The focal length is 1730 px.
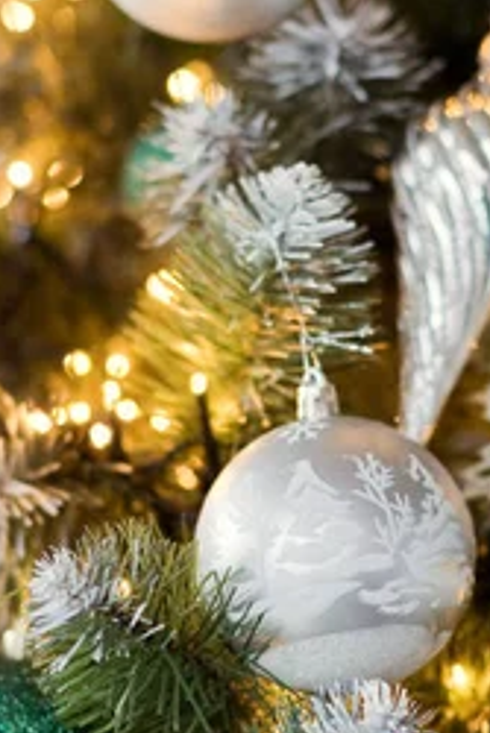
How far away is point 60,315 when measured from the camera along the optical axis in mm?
799

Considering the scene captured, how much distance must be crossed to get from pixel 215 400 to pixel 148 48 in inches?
8.5

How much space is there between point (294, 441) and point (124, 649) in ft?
0.28

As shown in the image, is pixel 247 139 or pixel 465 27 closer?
pixel 247 139

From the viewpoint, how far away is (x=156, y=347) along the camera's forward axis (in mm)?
632

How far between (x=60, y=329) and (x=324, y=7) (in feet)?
0.66

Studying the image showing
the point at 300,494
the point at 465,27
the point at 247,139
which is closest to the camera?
the point at 300,494

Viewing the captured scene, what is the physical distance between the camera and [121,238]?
806 millimetres

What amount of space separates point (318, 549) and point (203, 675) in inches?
2.0

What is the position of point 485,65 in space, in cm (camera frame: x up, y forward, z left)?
(12, 68, -9)

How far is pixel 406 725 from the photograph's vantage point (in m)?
0.48

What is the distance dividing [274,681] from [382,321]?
22 centimetres

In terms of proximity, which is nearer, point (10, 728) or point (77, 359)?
point (10, 728)

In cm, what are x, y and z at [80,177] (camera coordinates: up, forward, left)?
(8, 79, 7)

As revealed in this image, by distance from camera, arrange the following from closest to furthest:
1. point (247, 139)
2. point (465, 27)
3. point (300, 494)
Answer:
point (300, 494), point (247, 139), point (465, 27)

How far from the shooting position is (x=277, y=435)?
54 centimetres

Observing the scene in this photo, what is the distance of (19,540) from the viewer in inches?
24.4

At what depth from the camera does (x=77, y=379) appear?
69 centimetres

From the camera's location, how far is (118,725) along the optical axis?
51 cm

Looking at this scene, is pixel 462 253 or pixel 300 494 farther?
pixel 462 253

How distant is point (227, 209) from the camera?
0.57m

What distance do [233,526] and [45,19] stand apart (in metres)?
0.35

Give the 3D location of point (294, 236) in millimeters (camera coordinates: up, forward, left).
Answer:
(41, 555, -16)
